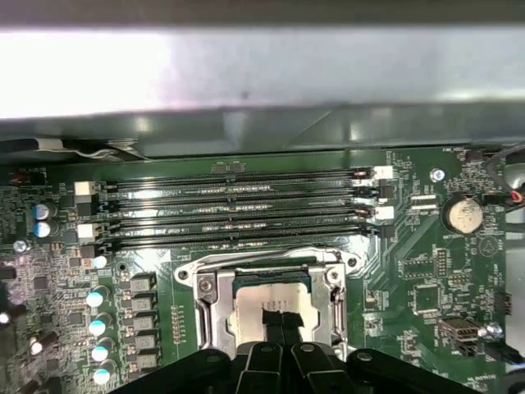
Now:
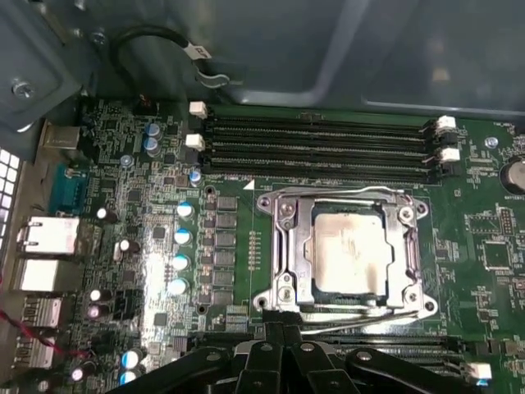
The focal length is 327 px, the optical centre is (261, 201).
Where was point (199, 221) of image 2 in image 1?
[116, 301]
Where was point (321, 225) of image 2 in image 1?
[243, 296]
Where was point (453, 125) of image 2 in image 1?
[389, 177]
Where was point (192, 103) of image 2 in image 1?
[77, 185]
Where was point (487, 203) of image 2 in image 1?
[424, 245]
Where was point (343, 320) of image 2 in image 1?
hidden
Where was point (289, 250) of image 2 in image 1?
[212, 325]
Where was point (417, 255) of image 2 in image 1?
[345, 314]
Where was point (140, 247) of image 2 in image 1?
[59, 335]
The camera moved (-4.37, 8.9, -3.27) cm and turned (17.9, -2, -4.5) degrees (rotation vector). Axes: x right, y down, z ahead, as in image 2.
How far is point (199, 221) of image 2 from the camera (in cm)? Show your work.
Match in image 1: (116, 301)
Lens distortion: small
Without the rotation = (116, 301) rotated by (-17.9, 2, 4.5) degrees = (95, 412)
Parallax in y = 412 - 221 = 191 px
Pixels from centre = 412 - 201 = 211 px
Depth = (focal length × move down - pixels from centre × move ahead) / parallax = (327 × 8.9 - 211 × (-3.27)) / 191 = (2910.3 - (-689.97)) / 191 = 3600.27 / 191 = 18.8 cm
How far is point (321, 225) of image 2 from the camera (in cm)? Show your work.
Match in image 1: (243, 296)
Lens distortion: small
Without the rotation = (243, 296) rotated by (-17.9, 2, 4.5) degrees = (240, 420)
Parallax in y = 420 - 225 = 195 px
Pixels from centre = 420 - 201 = 219 px
Depth = (focal length × move down - pixels from centre × move ahead) / parallax = (327 × 8.9 - 219 × (-3.27)) / 195 = (2910.3 - (-716.13)) / 195 = 3626.43 / 195 = 18.6 cm
